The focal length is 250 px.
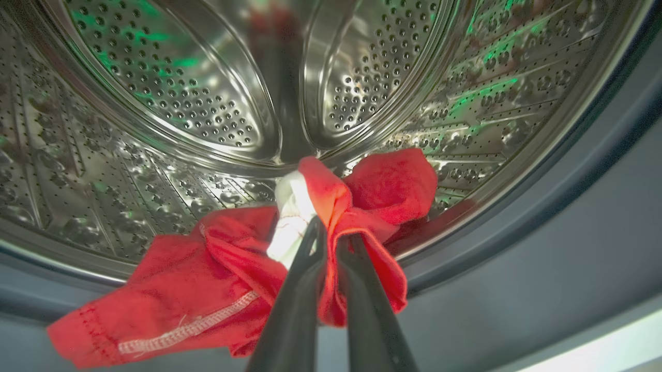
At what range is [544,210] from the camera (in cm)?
13.8

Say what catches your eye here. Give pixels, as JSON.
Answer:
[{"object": "perforated steel drum", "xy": [170, 93]}, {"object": "red clothes", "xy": [223, 268]}]

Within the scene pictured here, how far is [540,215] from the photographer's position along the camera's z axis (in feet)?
0.459
